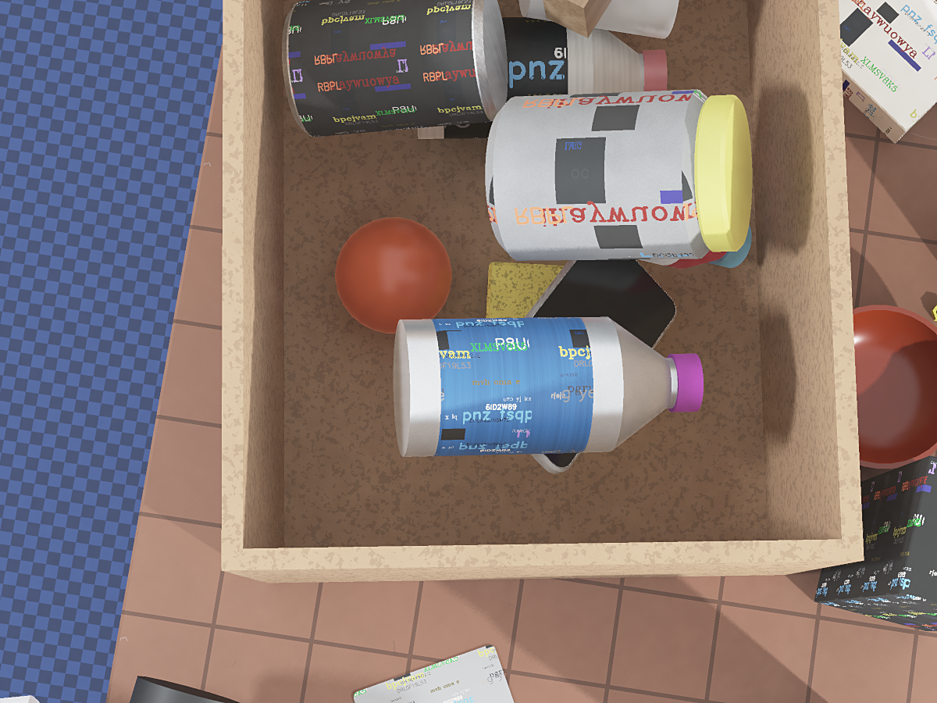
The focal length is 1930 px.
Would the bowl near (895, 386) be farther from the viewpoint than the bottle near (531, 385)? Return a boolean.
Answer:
True
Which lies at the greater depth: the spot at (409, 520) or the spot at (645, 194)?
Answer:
The spot at (409, 520).
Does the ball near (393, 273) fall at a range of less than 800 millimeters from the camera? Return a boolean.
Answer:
False
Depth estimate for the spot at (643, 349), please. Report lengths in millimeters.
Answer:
973 millimeters.
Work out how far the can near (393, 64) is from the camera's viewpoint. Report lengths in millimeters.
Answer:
1016 millimeters.
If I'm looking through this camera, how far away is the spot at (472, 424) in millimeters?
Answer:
945 millimeters.
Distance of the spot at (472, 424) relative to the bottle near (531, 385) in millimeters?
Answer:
35 millimeters.
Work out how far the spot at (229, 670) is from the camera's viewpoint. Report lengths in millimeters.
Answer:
1110 millimeters.
